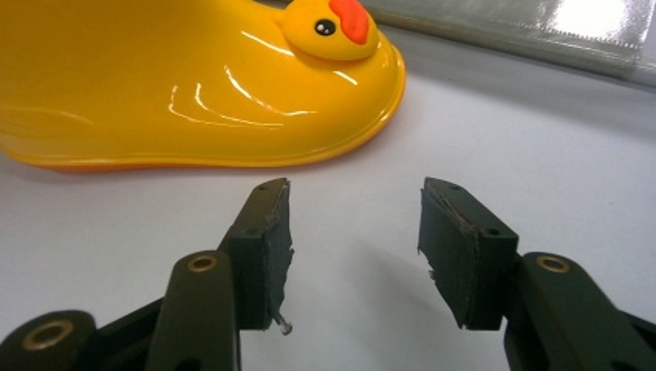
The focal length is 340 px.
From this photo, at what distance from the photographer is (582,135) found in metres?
0.158

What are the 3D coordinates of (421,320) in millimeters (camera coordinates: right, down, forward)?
(33, 48, 118)

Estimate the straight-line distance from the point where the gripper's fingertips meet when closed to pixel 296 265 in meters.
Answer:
0.040

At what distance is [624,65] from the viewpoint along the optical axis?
6.77 inches

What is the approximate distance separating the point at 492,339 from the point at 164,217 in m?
0.143

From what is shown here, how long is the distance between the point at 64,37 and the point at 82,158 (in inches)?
2.10

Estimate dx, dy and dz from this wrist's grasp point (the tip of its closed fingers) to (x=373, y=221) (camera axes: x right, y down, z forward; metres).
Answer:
(0.011, 0.009, 0.030)

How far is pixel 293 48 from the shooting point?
0.476 ft

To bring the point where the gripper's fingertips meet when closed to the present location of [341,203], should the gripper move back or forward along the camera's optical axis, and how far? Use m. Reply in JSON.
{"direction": "forward", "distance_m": 0.037}

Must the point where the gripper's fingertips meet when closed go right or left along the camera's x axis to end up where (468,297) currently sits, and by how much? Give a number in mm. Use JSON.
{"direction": "right", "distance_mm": 22}

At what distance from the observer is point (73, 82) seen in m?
0.145

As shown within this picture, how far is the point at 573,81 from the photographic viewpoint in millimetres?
179

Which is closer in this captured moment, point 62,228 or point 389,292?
point 389,292

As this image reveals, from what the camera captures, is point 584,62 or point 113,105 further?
point 584,62

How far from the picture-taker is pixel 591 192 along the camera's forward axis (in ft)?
0.459

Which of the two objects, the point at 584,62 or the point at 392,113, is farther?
the point at 584,62

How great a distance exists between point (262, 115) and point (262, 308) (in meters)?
0.094

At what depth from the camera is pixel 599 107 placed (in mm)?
166

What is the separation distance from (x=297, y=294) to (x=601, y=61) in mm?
194

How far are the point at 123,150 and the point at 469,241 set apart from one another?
15.5 centimetres

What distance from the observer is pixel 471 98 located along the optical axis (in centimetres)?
18.0

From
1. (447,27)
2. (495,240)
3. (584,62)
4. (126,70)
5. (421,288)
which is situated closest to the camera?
(495,240)

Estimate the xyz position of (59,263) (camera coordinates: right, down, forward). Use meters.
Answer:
(-0.117, 0.034, 0.146)

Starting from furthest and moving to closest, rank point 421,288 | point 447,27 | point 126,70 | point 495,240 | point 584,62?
point 447,27 > point 584,62 > point 126,70 > point 421,288 > point 495,240

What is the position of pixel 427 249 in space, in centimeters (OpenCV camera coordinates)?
(2.8, 1.8, 9.4)

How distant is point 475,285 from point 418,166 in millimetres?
92

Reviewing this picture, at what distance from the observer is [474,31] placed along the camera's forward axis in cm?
20.4
